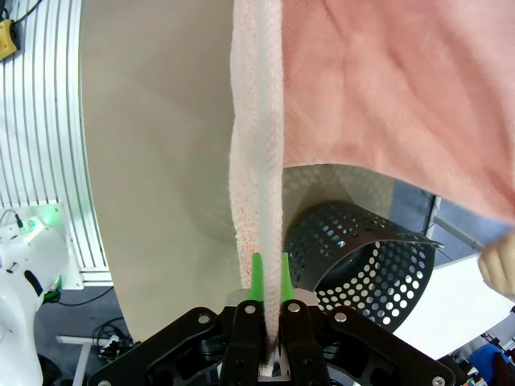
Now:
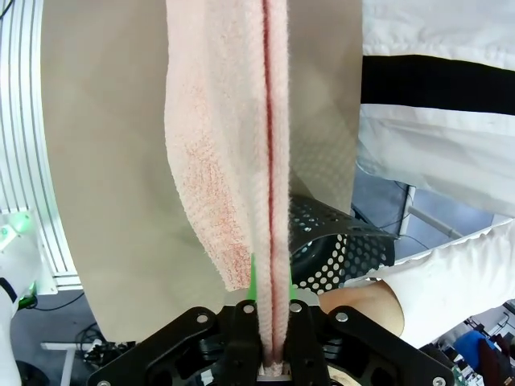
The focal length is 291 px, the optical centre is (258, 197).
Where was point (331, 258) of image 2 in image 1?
[367, 265]
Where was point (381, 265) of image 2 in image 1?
[418, 273]
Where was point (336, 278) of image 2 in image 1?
[372, 285]
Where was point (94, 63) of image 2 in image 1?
[139, 55]
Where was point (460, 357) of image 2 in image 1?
[474, 370]
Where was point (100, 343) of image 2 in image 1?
[118, 340]
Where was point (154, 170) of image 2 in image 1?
[197, 168]
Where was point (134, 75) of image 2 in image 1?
[181, 70]
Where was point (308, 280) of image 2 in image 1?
[344, 286]
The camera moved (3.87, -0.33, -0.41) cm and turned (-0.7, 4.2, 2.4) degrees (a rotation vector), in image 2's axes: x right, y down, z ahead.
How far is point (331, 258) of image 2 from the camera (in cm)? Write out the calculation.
Match in image 1: (367, 265)
Lens distortion: too large to triangulate
Depth by eye ≈ 60.9 cm
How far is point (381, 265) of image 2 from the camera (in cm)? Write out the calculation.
Match in image 1: (418, 273)
Lens distortion: too large to triangulate
Depth by eye ≈ 49.1 cm
